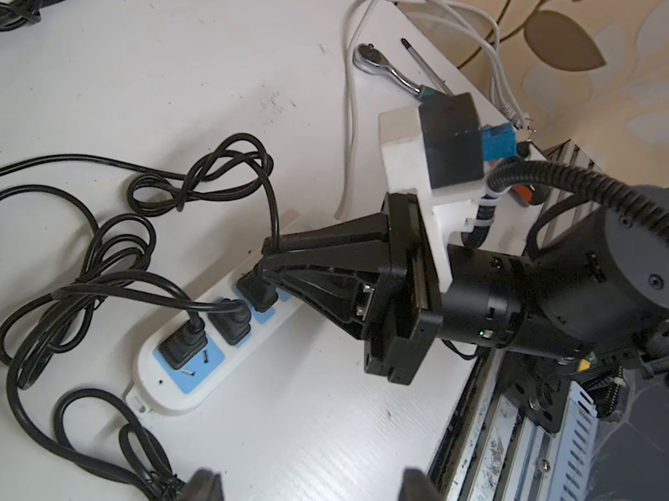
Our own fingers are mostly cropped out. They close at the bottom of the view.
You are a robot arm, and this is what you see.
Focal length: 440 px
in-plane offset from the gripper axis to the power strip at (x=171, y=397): 0.086 meters left, then 0.112 meters down
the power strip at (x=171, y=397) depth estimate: 0.269 meters
